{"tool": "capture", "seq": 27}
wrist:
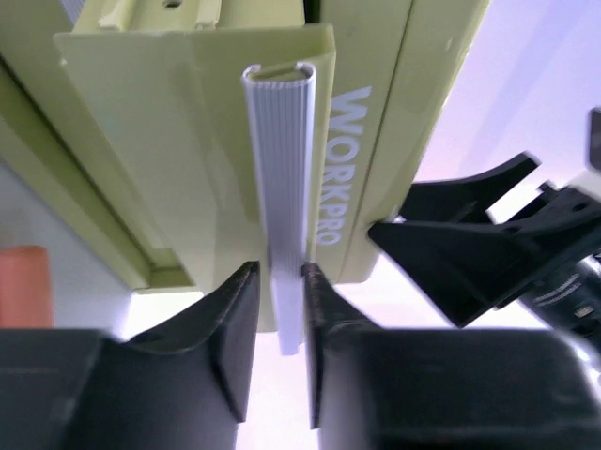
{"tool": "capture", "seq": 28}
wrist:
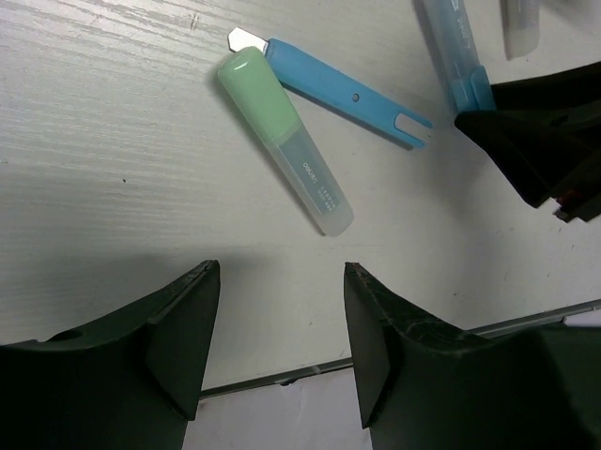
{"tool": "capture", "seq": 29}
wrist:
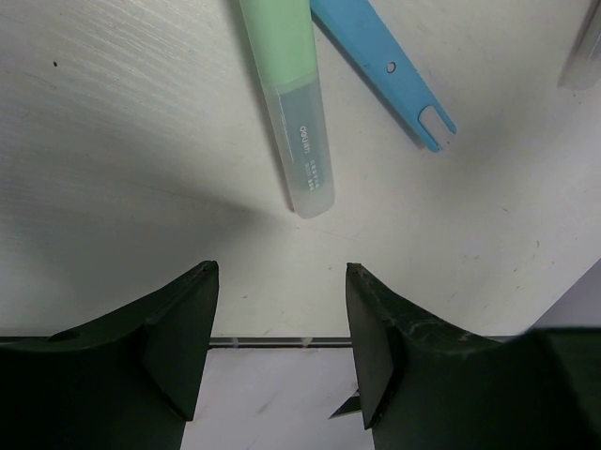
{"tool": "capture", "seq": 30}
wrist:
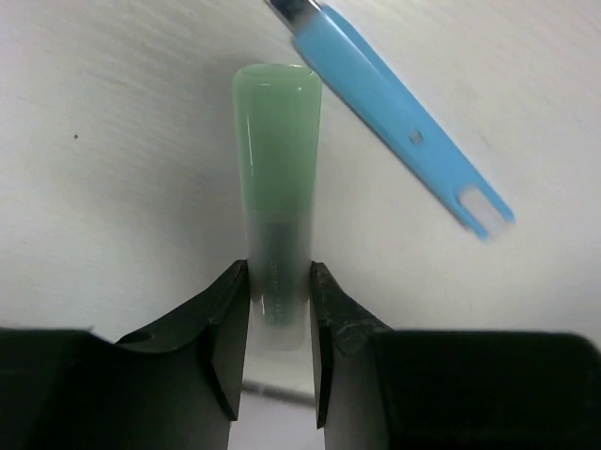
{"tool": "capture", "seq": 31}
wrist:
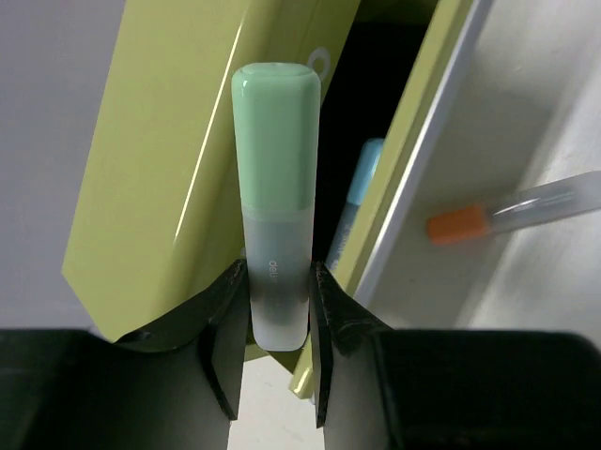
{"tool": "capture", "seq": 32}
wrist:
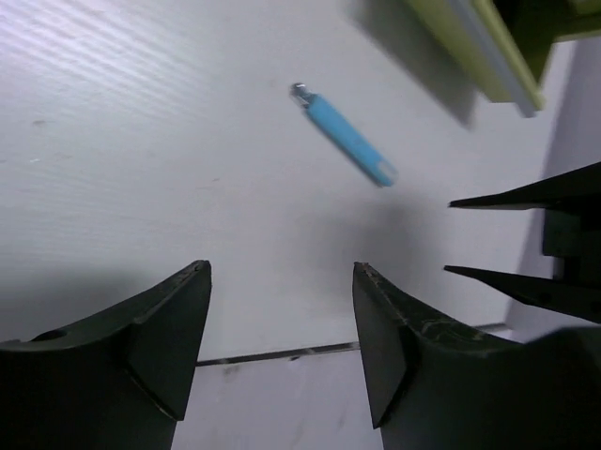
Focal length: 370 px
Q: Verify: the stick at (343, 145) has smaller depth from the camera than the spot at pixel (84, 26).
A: No.
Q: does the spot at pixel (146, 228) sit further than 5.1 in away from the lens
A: Yes.
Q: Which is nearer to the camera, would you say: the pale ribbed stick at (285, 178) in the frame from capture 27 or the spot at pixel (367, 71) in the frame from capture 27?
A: The pale ribbed stick at (285, 178) in the frame from capture 27.
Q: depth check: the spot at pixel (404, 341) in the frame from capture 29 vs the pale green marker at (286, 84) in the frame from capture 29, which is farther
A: The pale green marker at (286, 84) in the frame from capture 29.
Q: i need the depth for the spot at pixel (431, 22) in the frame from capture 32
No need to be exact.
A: 13 in.
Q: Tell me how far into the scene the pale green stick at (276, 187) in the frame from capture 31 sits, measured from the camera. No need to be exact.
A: 4 in.
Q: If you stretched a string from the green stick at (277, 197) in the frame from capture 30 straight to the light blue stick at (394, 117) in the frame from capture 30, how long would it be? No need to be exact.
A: 2 in.
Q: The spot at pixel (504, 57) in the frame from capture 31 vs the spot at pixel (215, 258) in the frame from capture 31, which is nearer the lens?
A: The spot at pixel (215, 258) in the frame from capture 31.
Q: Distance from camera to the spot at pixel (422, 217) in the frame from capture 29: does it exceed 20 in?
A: No.
